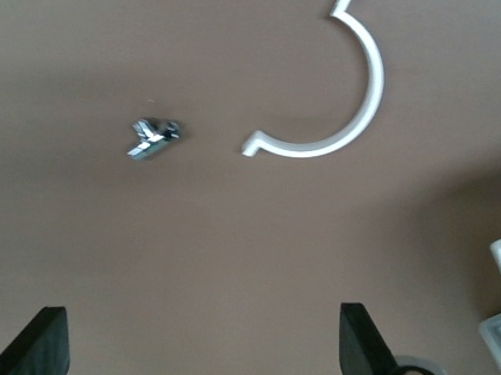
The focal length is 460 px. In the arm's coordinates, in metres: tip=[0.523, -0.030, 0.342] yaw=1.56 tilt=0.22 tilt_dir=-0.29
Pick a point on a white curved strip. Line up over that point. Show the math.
White curved strip: at (260, 141)
Going straight down, the gripper lands at: (244, 103)
Offset right in the picture ≈ 0.016 m
Offset up in the picture ≈ -0.037 m
Picture right, in the arm's axes = (cos(yaw), sin(yaw)) = (cos(1.56), sin(1.56)) = (0.011, 1.000)
Picture up, in the arm's axes = (-sin(yaw), cos(yaw)) = (-1.000, 0.011)
Move = offset right * picture right + offset up * picture up = 0.016 * (0.011, 1.000) + (-0.037) * (-1.000, 0.011) = (0.037, 0.016) m
Target = tip + move = (0.523, -0.030) + (0.037, 0.016) = (0.560, -0.014) m
Distance to move = sqrt(0.037^2 + 0.016^2) = 0.040 m
Lined up already (within 0.02 m)? 0.040 >= 0.02, so no
